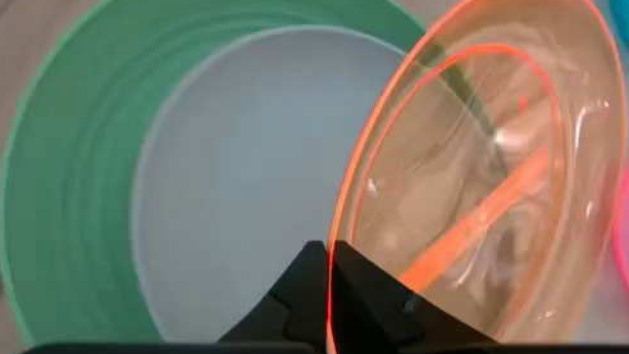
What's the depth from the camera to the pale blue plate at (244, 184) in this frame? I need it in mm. ~214 mm
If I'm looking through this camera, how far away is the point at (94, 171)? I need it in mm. ~188 mm
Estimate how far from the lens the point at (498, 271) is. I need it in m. ~0.19 m
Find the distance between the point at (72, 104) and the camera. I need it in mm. ~177 mm
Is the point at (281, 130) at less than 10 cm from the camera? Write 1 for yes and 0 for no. 0
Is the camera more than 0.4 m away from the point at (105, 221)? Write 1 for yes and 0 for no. 0
